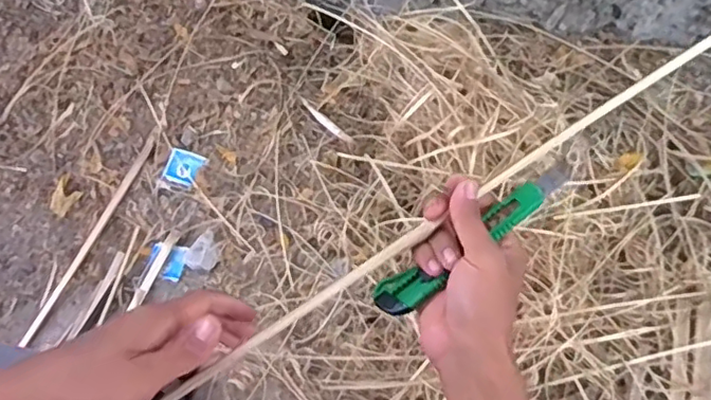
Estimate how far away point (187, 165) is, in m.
1.08
